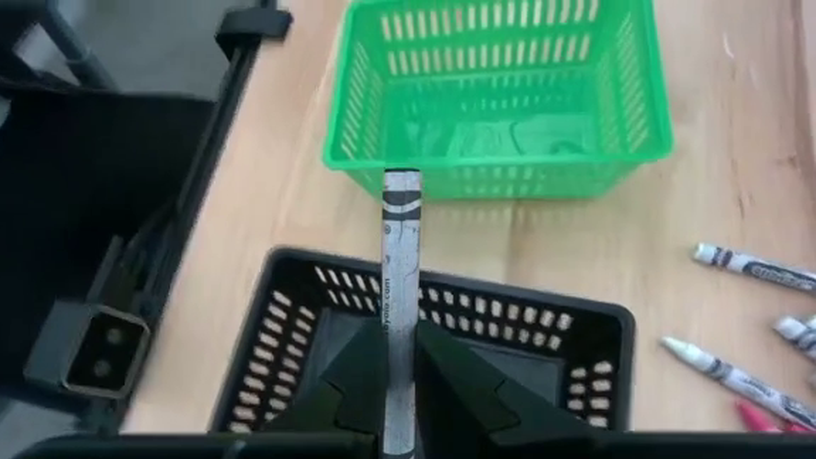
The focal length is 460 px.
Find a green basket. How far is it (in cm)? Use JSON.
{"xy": [505, 92], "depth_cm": 27.7}
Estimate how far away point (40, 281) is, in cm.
46.9
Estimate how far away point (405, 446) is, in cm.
10.5
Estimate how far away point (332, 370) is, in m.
0.078
